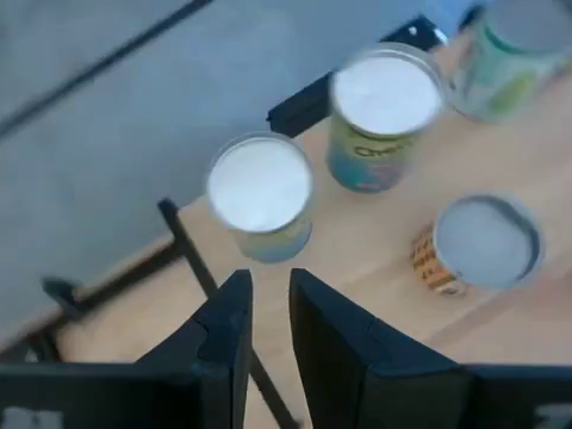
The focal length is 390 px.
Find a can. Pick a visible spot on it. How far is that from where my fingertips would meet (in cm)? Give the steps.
Where the fingertips would meet: pixel (266, 285), depth ≈ 11.0 cm
Can: pixel (480, 246), depth ≈ 24.9 cm
Forward = object depth - fingertip depth = 24.9 - 11.0 = 13.9 cm
Right of the fingertips ≈ 15.2 cm
Down from the fingertips ≈ -0.1 cm
Straight-line distance = √(forward² + right² + down²) = √(13.9² + 15.2² + (-0.1)²) = 20.6 cm
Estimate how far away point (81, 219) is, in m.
1.505
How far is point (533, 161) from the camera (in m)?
0.307
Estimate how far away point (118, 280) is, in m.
0.486
